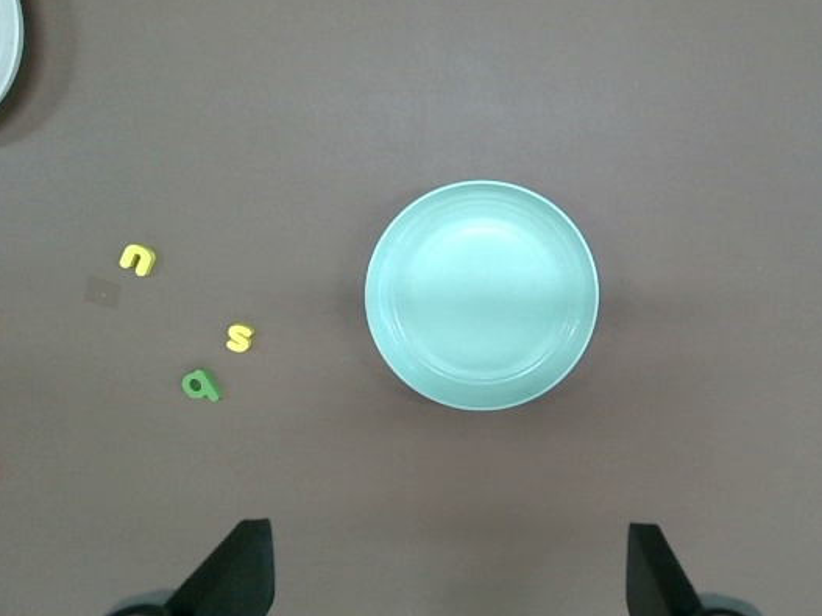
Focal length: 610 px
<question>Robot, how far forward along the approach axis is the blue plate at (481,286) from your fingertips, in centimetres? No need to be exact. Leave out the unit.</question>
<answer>38</answer>
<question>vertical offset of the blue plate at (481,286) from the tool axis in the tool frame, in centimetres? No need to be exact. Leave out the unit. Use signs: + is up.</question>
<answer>5</answer>
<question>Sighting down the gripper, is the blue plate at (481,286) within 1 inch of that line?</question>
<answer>No</answer>
